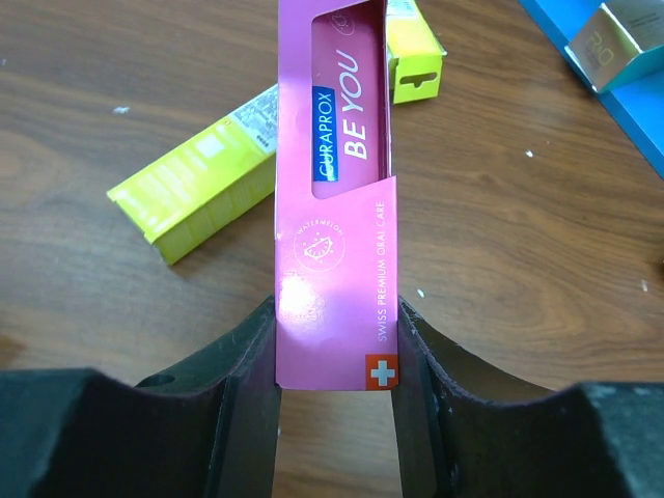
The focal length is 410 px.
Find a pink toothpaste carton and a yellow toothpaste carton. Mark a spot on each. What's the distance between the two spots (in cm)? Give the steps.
Pink toothpaste carton: at (335, 223), depth ≈ 12.4 cm
Yellow toothpaste carton: at (183, 197), depth ≈ 20.0 cm
Offset across the image ≈ 7.8 cm
Depth offset = 20.0 − 12.4 = 7.6 cm
Straight-line distance = √(offset across the image² + depth offset²) = √(7.8² + 7.6²) = 10.9 cm
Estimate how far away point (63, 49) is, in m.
0.253
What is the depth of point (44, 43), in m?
0.252
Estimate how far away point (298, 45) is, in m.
0.132
